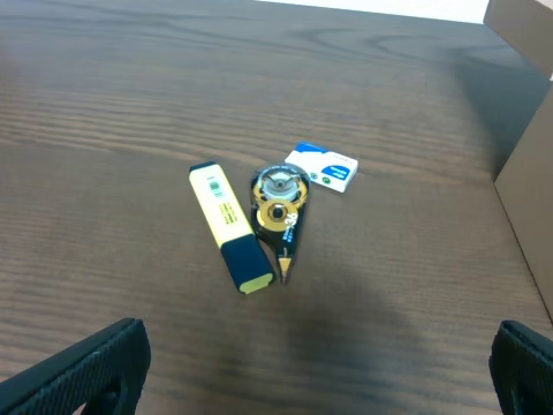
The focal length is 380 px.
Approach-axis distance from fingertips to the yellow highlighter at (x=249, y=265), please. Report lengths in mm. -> 125 mm along the approach axis.
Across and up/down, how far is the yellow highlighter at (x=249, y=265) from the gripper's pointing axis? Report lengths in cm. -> Move the gripper 4.2 cm left and 6.4 cm down.
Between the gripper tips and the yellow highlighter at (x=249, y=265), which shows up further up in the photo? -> The yellow highlighter at (x=249, y=265) is further up in the photo.
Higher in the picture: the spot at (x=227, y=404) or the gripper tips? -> The gripper tips are higher in the picture.
